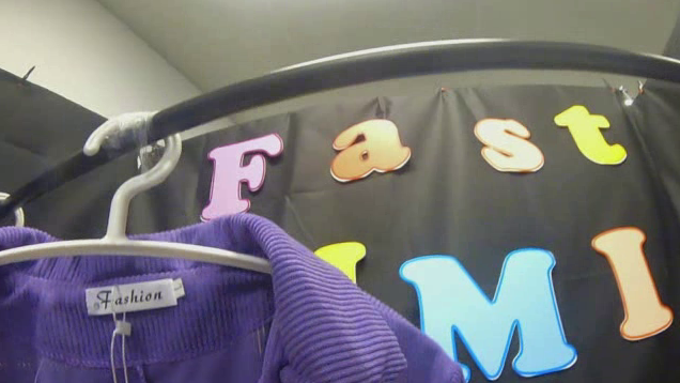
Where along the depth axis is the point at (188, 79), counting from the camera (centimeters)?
Close to 210 cm.
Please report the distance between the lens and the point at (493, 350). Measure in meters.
Depth: 0.57 m.
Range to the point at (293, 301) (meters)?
Its depth is about 0.14 m.
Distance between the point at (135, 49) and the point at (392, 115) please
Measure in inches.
Estimated: 63 in.
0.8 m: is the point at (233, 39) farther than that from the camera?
Yep
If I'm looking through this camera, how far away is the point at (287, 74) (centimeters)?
Looks like 15 cm.
